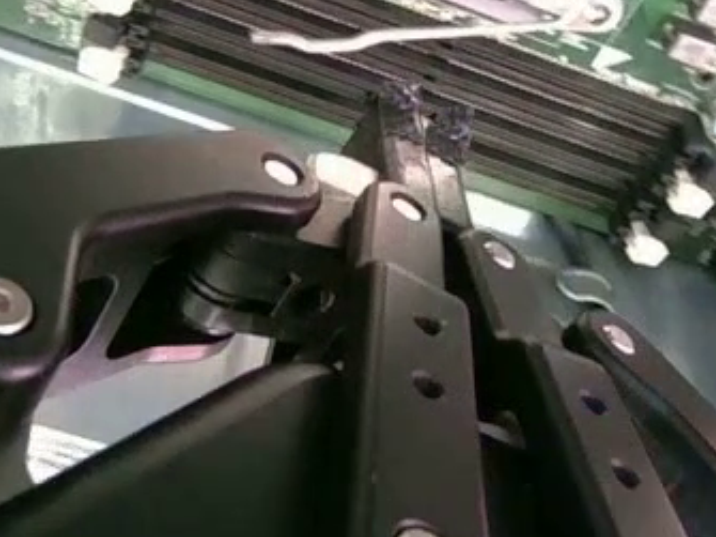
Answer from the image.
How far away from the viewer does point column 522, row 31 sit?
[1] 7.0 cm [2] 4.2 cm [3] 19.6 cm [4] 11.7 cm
[3]
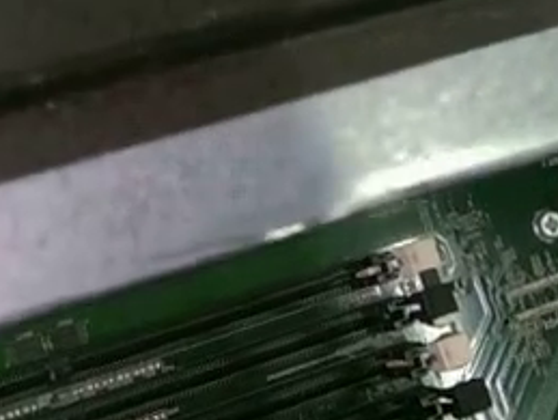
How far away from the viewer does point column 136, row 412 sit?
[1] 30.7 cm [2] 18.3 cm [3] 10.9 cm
[2]
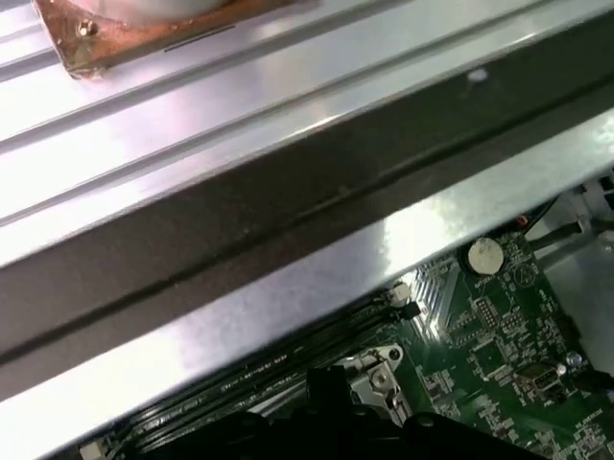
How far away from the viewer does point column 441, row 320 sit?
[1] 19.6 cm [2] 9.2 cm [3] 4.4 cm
[1]
